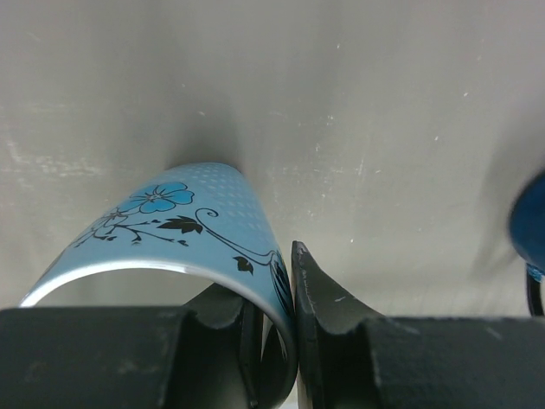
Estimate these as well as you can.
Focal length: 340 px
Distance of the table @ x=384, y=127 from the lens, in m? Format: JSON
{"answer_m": 0.185}
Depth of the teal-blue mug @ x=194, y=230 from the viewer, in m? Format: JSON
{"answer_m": 0.096}
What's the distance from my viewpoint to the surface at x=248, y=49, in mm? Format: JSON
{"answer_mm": 158}
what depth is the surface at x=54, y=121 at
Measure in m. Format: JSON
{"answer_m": 0.159}
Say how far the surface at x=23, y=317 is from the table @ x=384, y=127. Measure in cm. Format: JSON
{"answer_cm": 18.2}
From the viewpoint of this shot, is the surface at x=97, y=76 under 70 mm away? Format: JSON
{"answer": false}
